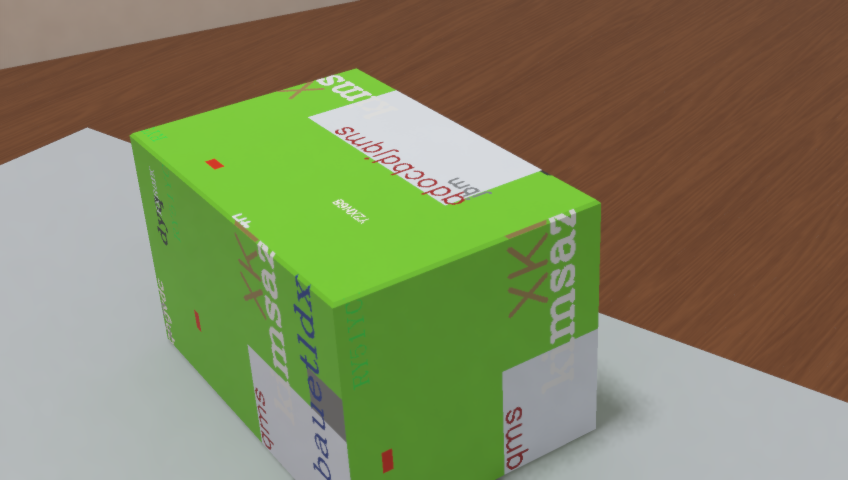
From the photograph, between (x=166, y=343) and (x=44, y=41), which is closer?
(x=166, y=343)

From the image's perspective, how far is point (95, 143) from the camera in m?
0.507

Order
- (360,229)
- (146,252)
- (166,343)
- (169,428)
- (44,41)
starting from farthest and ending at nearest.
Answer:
(44,41), (146,252), (166,343), (169,428), (360,229)

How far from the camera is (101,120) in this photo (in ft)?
9.592

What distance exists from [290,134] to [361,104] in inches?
1.04

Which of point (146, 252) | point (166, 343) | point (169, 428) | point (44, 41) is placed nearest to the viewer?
point (169, 428)

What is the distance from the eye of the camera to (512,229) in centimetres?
28.3

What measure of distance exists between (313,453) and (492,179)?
0.265 feet

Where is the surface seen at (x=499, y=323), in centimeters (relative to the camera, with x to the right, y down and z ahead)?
(1.8, 2.0, 29.0)

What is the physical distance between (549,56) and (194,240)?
287.9 cm

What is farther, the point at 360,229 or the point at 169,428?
the point at 169,428

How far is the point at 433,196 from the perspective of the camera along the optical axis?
299 mm

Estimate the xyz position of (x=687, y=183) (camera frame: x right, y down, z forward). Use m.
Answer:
(0.538, -0.115, 2.488)

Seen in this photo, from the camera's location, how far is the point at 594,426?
1.071 ft

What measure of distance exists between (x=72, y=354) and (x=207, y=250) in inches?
3.25

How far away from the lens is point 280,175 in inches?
12.34

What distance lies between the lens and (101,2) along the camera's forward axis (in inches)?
129.59

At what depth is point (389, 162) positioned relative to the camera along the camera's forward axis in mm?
317

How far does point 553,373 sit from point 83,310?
0.167m

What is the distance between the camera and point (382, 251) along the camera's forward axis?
277 millimetres

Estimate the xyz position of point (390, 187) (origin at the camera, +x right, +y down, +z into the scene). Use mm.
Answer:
(-8, -13, 304)

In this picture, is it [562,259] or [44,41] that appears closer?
[562,259]
